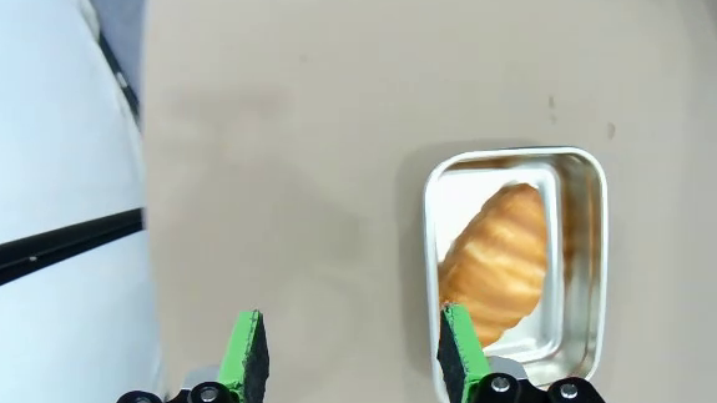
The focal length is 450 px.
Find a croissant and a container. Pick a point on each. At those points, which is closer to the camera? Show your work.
Croissant: at (494, 267), depth ≈ 29.9 cm
Container: at (555, 342), depth ≈ 34.5 cm
Compare the depths: 29.9 < 34.5
Answer: croissant
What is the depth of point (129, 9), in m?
1.14
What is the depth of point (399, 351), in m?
0.35
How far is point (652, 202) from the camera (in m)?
0.34
